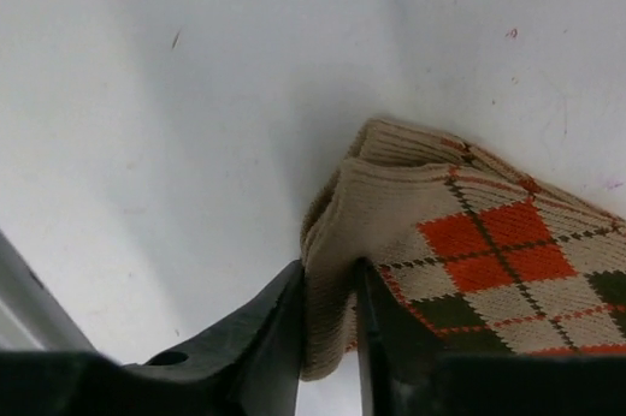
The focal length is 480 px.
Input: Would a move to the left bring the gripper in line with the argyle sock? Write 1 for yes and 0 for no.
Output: 0
